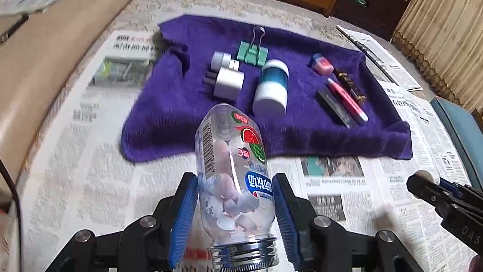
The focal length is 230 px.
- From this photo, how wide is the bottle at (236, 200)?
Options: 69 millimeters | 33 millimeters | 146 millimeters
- 33 millimeters
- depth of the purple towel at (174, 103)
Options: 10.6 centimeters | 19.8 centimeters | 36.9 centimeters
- 19.8 centimeters
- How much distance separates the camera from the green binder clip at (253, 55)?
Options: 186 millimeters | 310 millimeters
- 310 millimeters
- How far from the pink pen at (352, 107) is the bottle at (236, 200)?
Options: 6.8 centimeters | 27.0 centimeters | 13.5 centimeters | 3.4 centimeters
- 27.0 centimeters
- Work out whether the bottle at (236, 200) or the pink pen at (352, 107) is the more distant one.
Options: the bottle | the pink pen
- the pink pen
